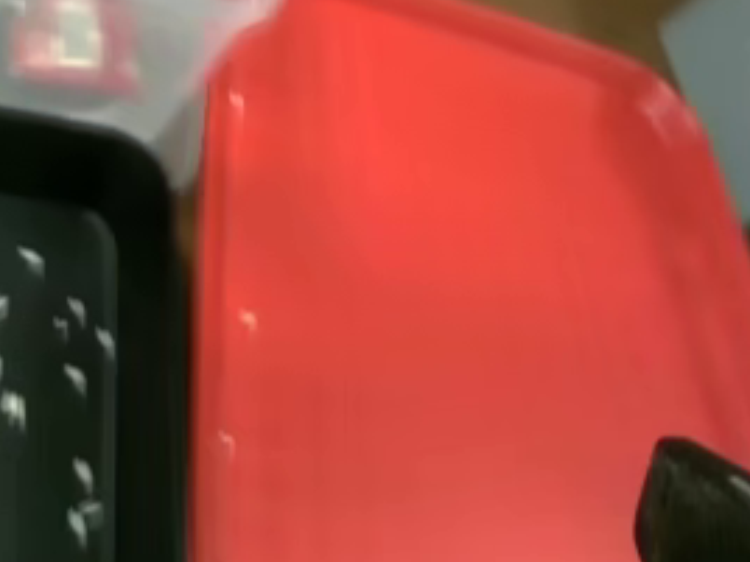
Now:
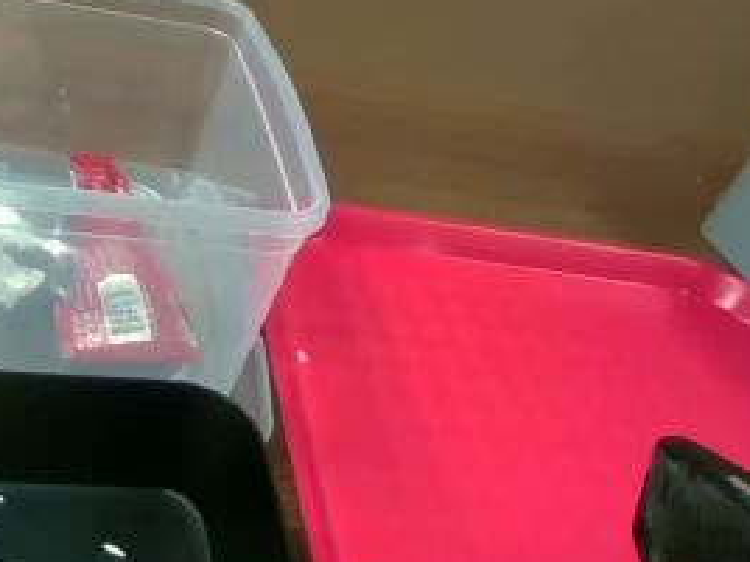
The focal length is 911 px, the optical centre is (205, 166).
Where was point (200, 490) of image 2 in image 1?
[114, 217]
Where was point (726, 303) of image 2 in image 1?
[650, 111]
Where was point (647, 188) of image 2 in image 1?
out of view
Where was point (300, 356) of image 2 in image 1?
[236, 101]
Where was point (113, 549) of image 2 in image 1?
[31, 255]
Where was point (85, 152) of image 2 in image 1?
out of view
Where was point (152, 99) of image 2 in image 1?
out of view
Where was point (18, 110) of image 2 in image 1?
out of view
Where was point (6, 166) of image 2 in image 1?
out of view
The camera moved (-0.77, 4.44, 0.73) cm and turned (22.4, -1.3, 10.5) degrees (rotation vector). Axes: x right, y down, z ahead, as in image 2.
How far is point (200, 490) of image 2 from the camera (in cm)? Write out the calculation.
Same point in image 1: (114, 217)
Lens distortion: small
Corrected for the turn = (114, 217) rotated by (-22.4, 1.3, -10.5) degrees = (173, 616)
Parallax in y = 616 - 490 = 126 px
Pixels from centre = 616 - 166 = 450 px
Depth = (focal length * move down - pixels from centre * move ahead) / parallax = (911 * 4.44 - 450 * 0.73) / 126 = (4044.84 - 328.5) / 126 = 3716.34 / 126 = 29.5 cm
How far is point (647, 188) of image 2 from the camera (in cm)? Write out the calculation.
Same point in image 1: out of view, so can't triangulate
Estimated depth: about 61.0 cm
